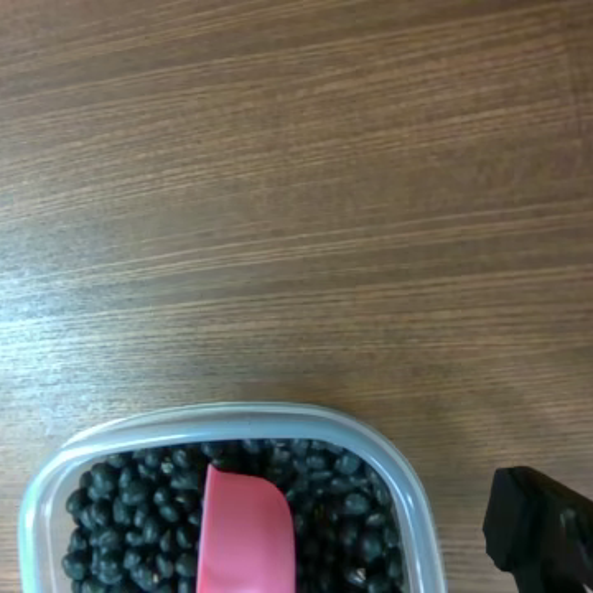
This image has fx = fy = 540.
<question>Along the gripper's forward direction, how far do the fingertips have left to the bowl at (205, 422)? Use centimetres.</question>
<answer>About 8.7 cm</answer>
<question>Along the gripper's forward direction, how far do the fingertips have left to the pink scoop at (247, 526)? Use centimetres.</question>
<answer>About 6.2 cm</answer>
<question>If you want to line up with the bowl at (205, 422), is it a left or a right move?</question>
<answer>Left</answer>
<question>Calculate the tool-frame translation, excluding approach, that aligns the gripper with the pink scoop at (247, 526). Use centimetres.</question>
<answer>Right: 0.1 cm / down: 7.8 cm</answer>
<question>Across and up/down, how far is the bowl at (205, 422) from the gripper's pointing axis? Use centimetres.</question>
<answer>Left: 1.5 cm / down: 5.2 cm</answer>
